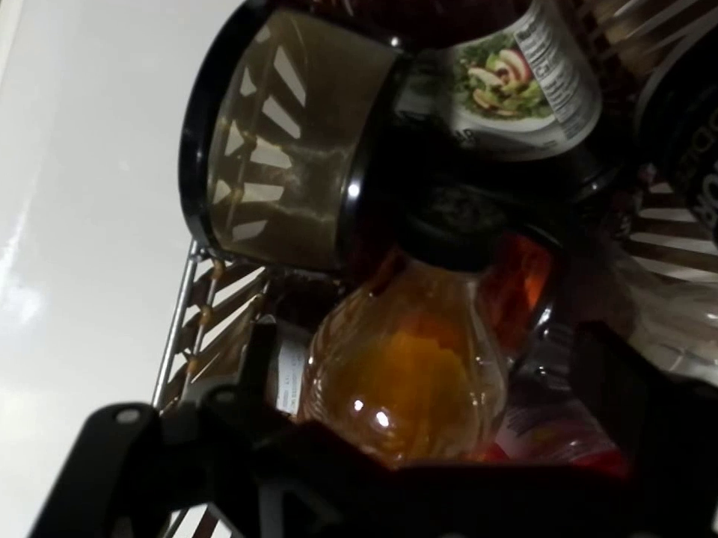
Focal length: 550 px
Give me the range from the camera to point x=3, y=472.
~285 millimeters
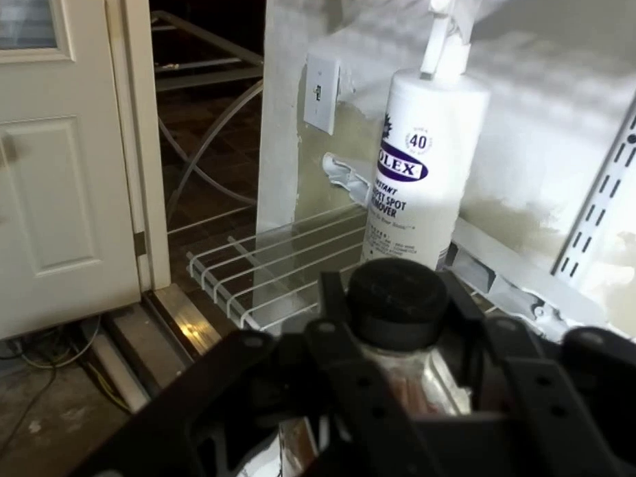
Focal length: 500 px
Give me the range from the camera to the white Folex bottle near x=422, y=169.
~404 millimeters
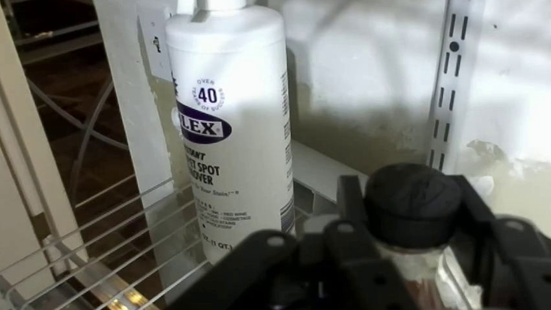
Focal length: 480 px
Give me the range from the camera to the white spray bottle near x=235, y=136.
~320 millimeters
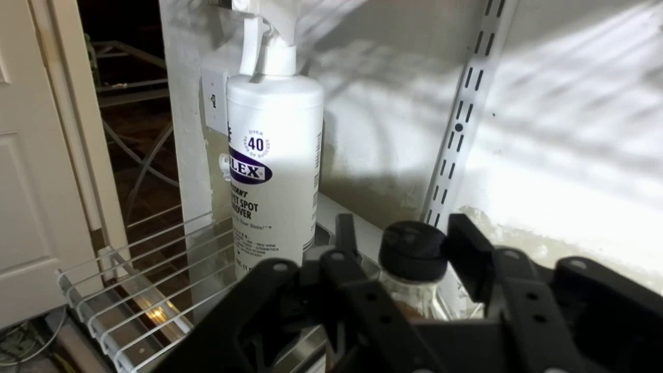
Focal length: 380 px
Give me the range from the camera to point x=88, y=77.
~1335 millimeters
